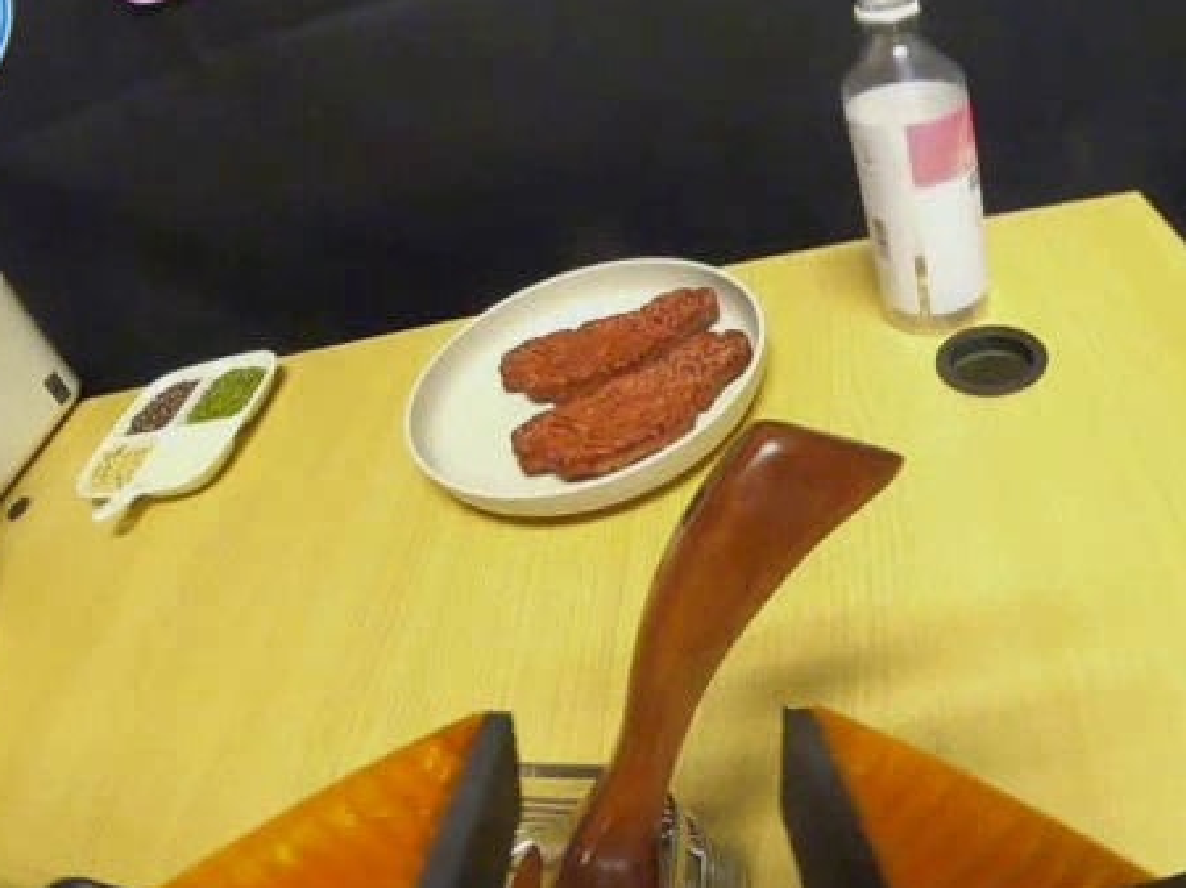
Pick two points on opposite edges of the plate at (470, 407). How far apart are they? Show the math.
Physical size: about 20.6 cm
Edge pixels: (411, 456), (764, 324)
Apparent size = sqrt((764 - 411)^2 + (456 - 324)^2) = 377 px
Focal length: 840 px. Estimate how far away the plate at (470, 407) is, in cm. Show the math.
Depth = focal length * physical size / apparent size = 840 * 20.6 / 377 = 45.9 cm
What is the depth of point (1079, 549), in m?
0.276
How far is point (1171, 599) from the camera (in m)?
0.242
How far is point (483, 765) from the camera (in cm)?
11.8
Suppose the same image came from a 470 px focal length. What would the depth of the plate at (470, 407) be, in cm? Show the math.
Depth = focal length * physical size / apparent size = 470 * 20.6 / 377 = 25.7 cm
